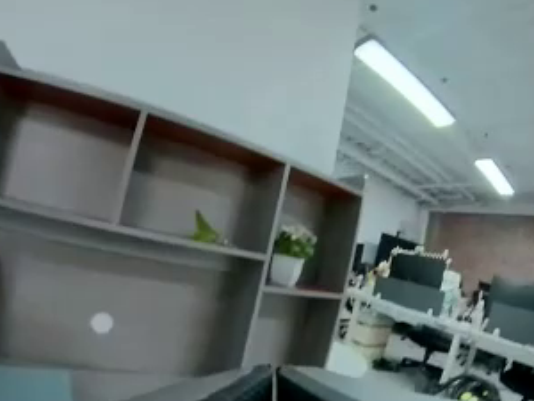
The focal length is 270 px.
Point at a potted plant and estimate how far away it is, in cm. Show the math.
Position in the image: (294, 245)
Endpoints: (286, 286), (298, 225)
Apparent size = sqrt((298 - 286)^2 + (286 - 225)^2) = 62 px
True size: about 15.1 cm
Distance = focal length * true size / apparent size = 270 * 15.1 / 62 = 65.8 cm
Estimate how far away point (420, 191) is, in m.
4.479
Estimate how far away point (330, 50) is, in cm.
79.2
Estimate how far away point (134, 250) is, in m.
0.551
